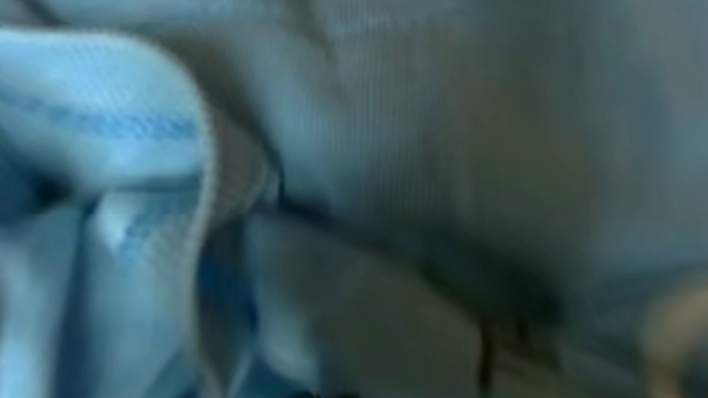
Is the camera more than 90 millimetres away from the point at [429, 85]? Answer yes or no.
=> yes
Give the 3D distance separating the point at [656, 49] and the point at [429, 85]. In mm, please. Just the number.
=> 39
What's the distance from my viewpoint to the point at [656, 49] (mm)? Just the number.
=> 114
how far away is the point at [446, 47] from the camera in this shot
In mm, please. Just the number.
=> 121
